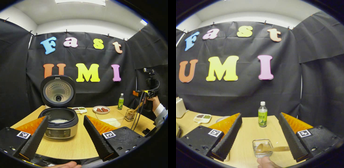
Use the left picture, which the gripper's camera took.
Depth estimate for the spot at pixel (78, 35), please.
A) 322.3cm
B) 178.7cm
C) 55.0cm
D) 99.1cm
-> D)
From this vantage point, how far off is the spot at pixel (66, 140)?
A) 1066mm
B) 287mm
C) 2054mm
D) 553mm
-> B)
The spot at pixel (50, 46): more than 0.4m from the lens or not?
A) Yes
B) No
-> A)
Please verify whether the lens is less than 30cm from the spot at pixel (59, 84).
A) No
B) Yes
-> A)
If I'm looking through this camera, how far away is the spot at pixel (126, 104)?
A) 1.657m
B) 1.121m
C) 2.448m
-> B)
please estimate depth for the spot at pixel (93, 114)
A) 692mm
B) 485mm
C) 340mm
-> A)
